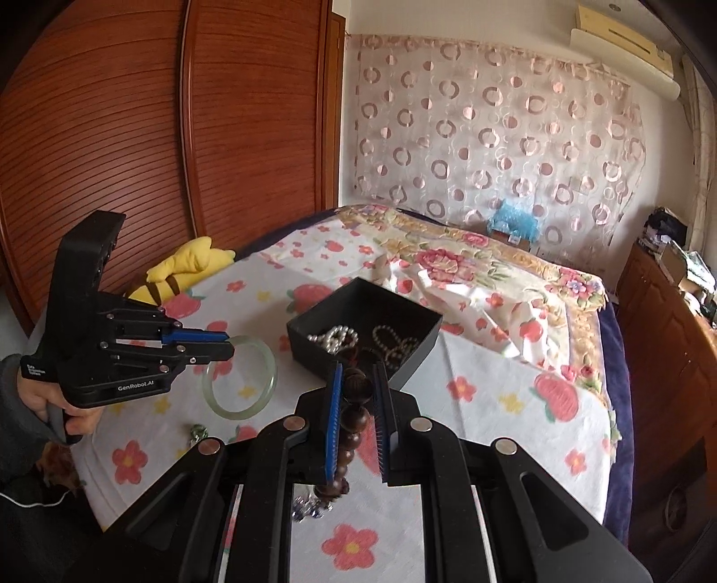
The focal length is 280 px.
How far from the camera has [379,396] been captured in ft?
0.315

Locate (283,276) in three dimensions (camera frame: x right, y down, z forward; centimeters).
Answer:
(-12.8, -4.5, 46.7)

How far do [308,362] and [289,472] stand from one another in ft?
0.776

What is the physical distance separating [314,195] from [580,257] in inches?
73.10

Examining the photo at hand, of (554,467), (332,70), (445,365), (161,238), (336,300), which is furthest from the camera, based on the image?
(332,70)

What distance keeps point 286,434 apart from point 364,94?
93.90 inches

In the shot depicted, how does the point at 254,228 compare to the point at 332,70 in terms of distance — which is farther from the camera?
the point at 332,70

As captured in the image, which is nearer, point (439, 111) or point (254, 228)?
point (254, 228)

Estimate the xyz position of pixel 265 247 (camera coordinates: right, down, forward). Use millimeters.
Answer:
(-336, -203, 964)

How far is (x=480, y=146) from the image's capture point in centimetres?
157.5

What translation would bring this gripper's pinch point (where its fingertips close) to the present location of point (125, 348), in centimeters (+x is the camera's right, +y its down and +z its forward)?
(-15.6, -0.6, 0.6)

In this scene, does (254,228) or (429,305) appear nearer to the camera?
(429,305)

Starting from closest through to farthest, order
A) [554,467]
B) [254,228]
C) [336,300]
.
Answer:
[554,467] < [336,300] < [254,228]

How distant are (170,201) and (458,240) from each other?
4.090 ft

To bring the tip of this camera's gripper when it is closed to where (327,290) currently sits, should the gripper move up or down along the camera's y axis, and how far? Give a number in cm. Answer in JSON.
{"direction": "up", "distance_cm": 5.6}

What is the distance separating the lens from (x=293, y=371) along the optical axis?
0.308 metres

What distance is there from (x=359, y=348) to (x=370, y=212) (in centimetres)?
119.7

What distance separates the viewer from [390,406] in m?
0.088

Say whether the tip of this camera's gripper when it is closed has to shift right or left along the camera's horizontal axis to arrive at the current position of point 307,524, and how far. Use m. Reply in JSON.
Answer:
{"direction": "left", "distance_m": 0.042}

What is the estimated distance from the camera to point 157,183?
2.162 feet

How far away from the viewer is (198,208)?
0.806m

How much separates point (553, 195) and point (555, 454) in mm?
1928

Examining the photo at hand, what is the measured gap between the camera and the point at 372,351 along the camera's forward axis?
331 mm

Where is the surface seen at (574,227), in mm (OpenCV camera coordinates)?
(1525, -526, 1437)

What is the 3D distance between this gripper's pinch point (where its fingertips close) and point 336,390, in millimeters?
32

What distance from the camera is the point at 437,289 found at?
0.880 metres

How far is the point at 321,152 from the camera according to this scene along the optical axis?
123.4 cm
